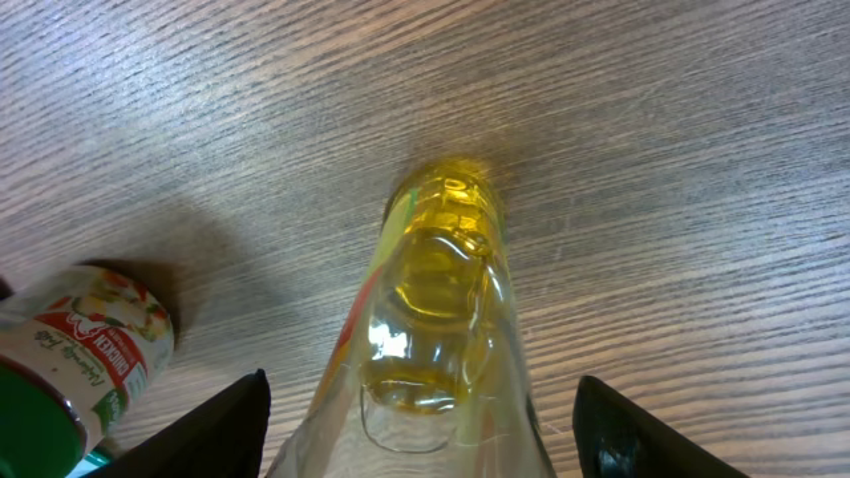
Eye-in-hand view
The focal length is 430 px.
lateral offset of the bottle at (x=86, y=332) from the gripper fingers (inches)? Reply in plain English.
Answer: Seen from the wrist camera, the bottle at (x=86, y=332) is offset from the fingertips by 5.1in to the left.
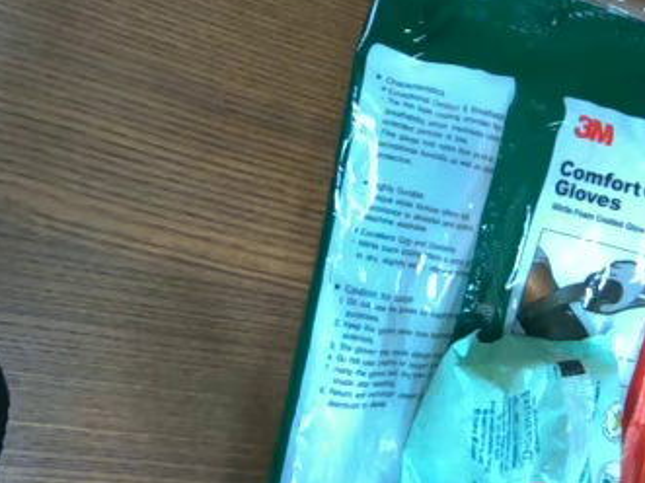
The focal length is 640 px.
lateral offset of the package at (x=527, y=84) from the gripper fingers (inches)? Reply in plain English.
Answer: Seen from the wrist camera, the package at (x=527, y=84) is offset from the fingertips by 2.5in to the right.
